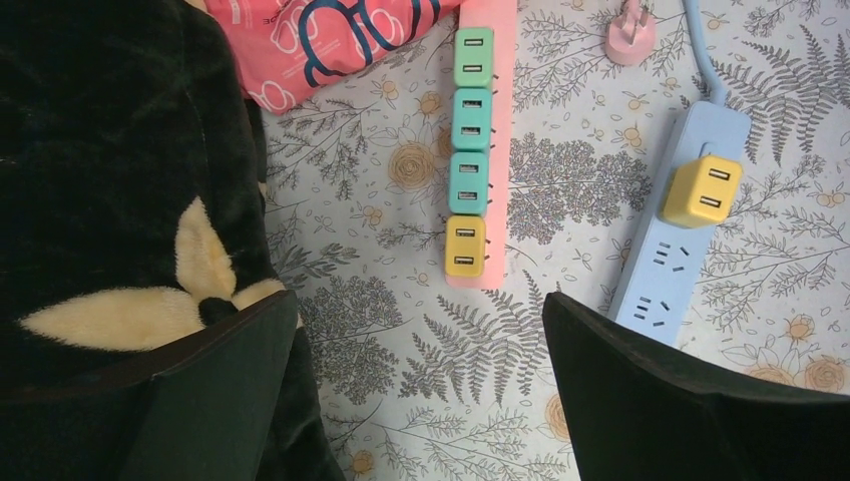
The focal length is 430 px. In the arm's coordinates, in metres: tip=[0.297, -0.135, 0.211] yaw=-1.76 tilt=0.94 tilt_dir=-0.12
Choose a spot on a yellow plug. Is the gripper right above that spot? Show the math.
Yellow plug: at (707, 179)
Spot straight below the gripper: (446, 285)
Offset right in the image ≈ 0.164 m
Offset up in the image ≈ 0.067 m
Image right, in the arm's axes = (cos(yaw), sin(yaw)) = (cos(-1.76), sin(-1.76)) = (-0.188, -0.982)
Image up, in the arm's axes = (-sin(yaw), cos(yaw)) = (0.982, -0.188)
Move = offset right × image right + offset up × image up = 0.164 × (-0.188, -0.982) + 0.067 × (0.982, -0.188) = (0.035, -0.174) m
Target = tip + move = (0.297, -0.135) + (0.035, -0.174) = (0.332, -0.309) m
Distance to move = √(0.035² + (-0.174)²) = 0.177 m
Lined up (within 0.02 m)? 0.177 ≥ 0.02, so no
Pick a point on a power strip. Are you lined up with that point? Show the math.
Power strip: at (651, 303)
Spot straight below the gripper: (446, 285)
Offset right in the image ≈ 0.148 m
Offset up in the image ≈ -0.012 m
Image right, in the arm's axes = (cos(yaw), sin(yaw)) = (cos(-1.76), sin(-1.76)) = (-0.188, -0.982)
Image up, in the arm's axes = (-sin(yaw), cos(yaw)) = (0.982, -0.188)
Move = offset right × image right + offset up × image up = 0.148 × (-0.188, -0.982) + (-0.012) × (0.982, -0.188) = (-0.040, -0.143) m
Target = tip + move = (0.297, -0.135) + (-0.040, -0.143) = (0.257, -0.278) m
Distance to move = √((-0.040)² + (-0.143)²) = 0.148 m
Lined up (within 0.02 m)? 0.148 ≥ 0.02, so no
